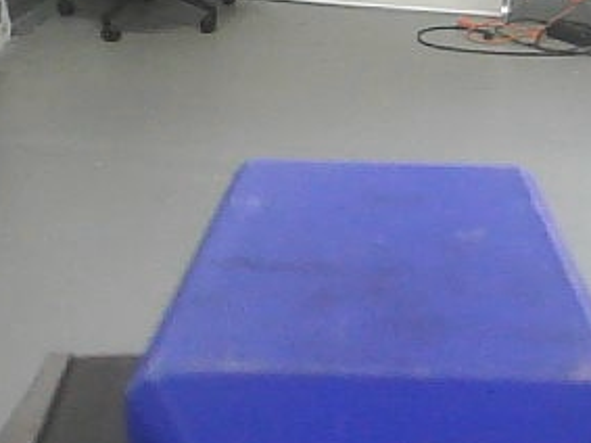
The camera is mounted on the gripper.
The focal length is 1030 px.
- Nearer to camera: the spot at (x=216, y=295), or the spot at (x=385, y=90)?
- The spot at (x=216, y=295)
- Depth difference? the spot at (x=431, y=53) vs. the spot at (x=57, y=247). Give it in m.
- 1.13 metres
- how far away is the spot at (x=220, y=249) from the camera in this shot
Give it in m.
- 0.10 metres
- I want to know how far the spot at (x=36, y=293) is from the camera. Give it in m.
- 2.10 metres
